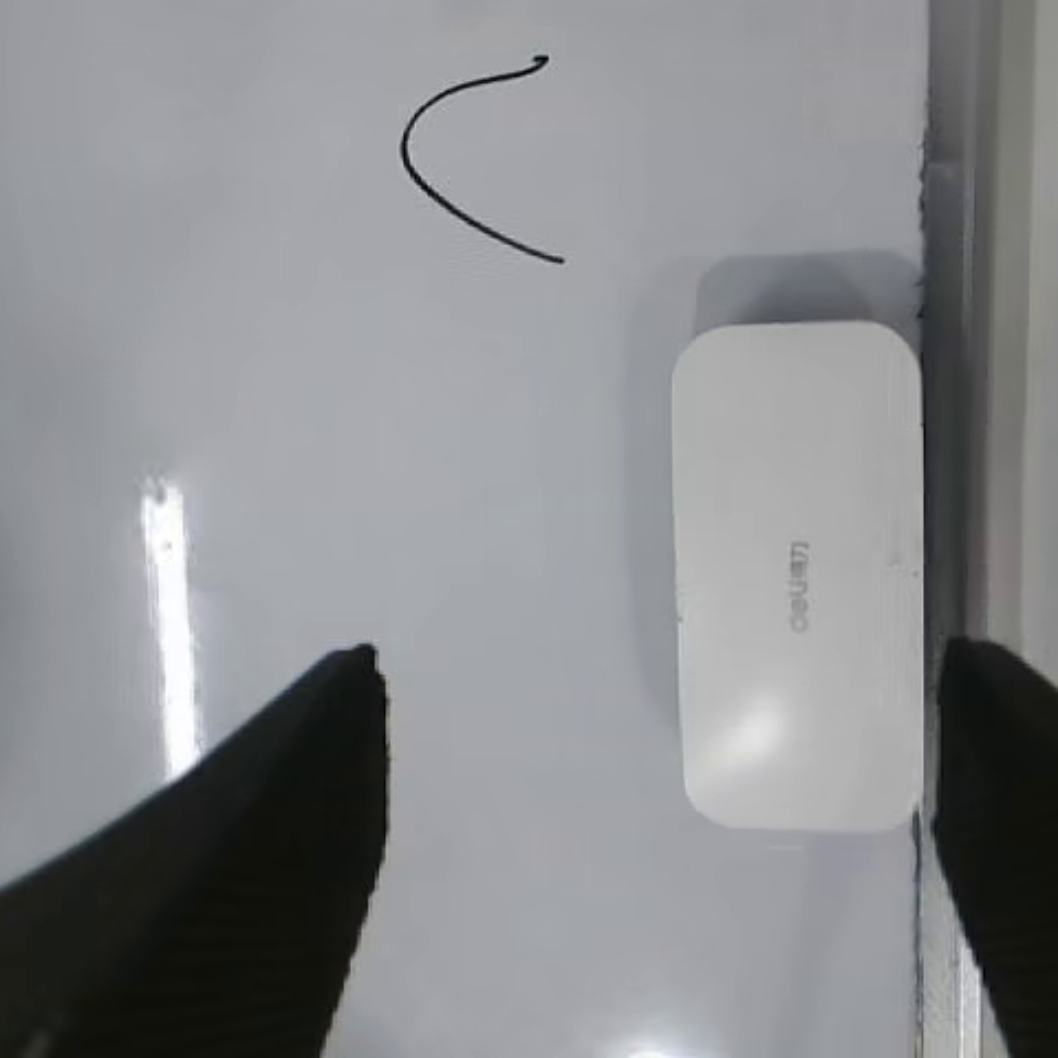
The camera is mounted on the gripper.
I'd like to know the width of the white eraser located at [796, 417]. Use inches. 2.6 inches.
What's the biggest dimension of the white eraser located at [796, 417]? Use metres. 0.141 metres.
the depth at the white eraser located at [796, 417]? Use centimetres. 29.5 centimetres.
